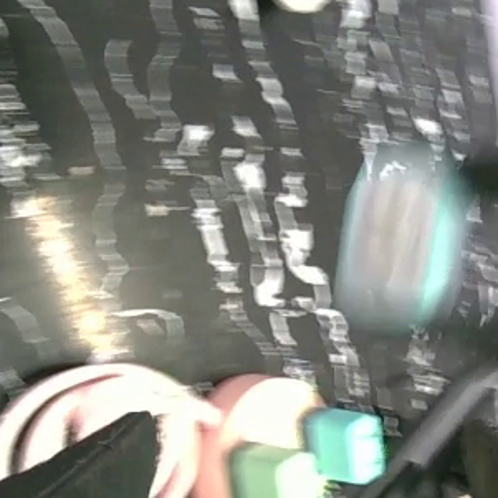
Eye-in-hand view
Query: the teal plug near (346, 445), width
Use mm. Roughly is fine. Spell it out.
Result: forty-eight millimetres
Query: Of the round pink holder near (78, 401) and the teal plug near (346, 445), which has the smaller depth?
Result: the round pink holder
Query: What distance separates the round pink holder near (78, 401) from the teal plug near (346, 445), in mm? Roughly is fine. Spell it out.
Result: one hundred fifty-nine millimetres
